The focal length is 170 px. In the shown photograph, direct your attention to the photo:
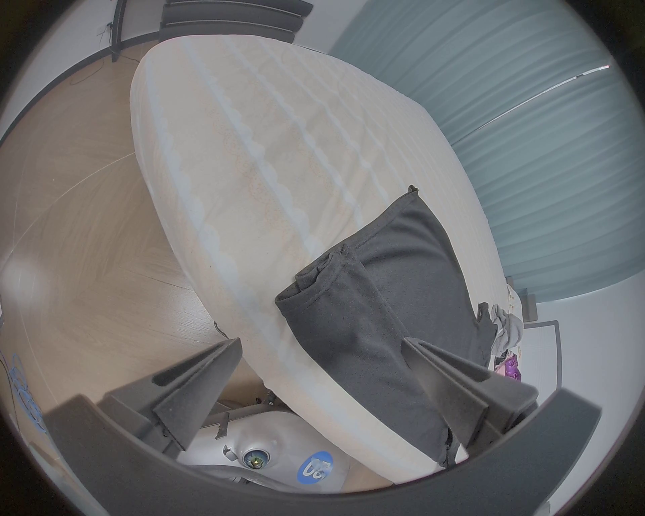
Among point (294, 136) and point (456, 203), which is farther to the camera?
point (456, 203)

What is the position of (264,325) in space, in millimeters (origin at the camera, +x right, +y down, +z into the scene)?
(-46, 54, 131)

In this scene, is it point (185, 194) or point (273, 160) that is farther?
point (273, 160)

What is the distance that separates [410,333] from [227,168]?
0.897 ft

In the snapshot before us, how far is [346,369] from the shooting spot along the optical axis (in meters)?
0.146

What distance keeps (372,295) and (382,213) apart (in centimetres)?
11.4

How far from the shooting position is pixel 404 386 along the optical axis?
171 mm

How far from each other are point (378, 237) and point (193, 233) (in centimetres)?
19.3

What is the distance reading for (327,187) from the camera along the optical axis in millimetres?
187

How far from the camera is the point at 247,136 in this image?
14.9 centimetres

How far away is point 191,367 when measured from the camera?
5.4cm

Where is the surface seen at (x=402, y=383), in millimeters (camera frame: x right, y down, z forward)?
(97, 150, 170)

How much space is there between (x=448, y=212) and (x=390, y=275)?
34.4cm

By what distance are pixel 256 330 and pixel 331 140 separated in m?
0.243

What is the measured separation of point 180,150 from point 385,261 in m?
0.248

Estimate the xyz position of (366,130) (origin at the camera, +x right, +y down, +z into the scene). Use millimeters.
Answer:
(80, -234, 270)

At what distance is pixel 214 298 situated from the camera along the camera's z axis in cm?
12.6

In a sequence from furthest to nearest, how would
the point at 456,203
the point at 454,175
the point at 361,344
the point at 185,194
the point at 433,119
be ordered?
the point at 433,119
the point at 454,175
the point at 456,203
the point at 361,344
the point at 185,194

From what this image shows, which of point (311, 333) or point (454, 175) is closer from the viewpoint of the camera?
point (311, 333)

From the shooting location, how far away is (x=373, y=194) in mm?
228

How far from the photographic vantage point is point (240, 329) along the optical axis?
128 mm

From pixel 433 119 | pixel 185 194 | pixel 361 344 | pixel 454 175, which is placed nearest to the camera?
pixel 185 194

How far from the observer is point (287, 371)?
133 mm
